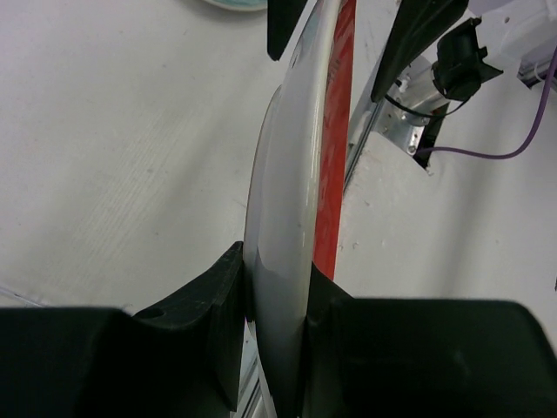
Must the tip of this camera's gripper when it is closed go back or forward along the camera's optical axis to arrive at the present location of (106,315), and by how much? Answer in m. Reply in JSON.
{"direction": "back", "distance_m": 0.109}

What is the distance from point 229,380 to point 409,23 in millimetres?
194

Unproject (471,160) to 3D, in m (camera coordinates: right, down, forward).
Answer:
(0.360, -0.100, 0.637)

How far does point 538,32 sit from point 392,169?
0.244 m

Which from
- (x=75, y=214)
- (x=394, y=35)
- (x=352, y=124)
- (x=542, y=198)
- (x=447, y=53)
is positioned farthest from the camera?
(x=542, y=198)

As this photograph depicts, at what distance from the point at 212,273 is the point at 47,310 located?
0.073 meters

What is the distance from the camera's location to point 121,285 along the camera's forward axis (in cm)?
38.1

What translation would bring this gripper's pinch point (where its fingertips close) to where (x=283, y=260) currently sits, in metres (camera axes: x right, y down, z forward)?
(0.007, -0.003, -0.056)

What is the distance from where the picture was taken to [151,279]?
39.4 cm

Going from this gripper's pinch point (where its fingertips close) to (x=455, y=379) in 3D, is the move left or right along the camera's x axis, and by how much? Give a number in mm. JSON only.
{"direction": "right", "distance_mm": 22}

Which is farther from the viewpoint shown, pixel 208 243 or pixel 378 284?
pixel 378 284

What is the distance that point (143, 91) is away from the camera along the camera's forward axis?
0.425m

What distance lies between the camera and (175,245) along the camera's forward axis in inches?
16.16

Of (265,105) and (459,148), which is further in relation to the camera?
(459,148)

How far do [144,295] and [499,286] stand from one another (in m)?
0.598

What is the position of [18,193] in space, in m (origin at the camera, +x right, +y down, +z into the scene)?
(-0.278, -0.021, 0.357)

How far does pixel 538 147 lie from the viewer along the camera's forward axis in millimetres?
728

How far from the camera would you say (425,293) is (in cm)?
54.2

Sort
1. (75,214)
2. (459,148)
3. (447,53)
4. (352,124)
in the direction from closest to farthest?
(75,214), (447,53), (352,124), (459,148)

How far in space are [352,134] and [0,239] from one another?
47.3 centimetres

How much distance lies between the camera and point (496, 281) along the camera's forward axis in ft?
2.005

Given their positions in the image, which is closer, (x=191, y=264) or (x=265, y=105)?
(x=191, y=264)

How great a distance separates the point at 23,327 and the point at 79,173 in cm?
40.8

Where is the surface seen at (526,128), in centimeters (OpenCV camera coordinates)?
(53.0, -18.3, 72.3)

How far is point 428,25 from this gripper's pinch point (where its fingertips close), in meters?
0.169

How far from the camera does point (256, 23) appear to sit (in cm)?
50.6

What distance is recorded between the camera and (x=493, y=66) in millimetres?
441
